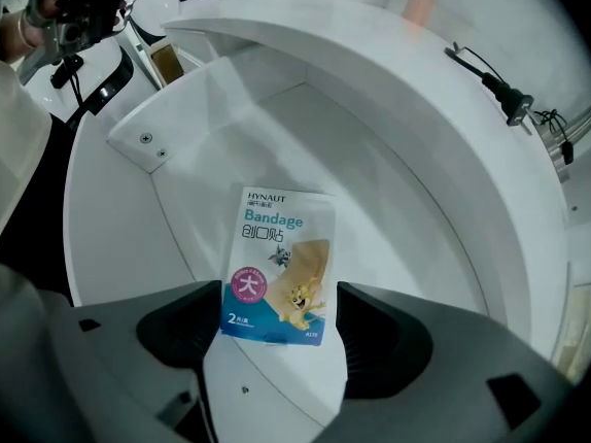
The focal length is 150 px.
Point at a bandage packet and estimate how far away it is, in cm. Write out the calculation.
Pixel: (278, 267)
Opposite edges: (227, 262), (331, 272)
Size in pixels = √((331 - 227)² + (272 - 262)²) = 104 px
Actual size ≈ 9.0 cm
Distance = focal length · actual size / size in pixels = 150 · 9.0 / 104 = 13.0 cm
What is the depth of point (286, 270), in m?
0.124
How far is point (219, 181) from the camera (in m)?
0.173
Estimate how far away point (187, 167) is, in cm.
18.3
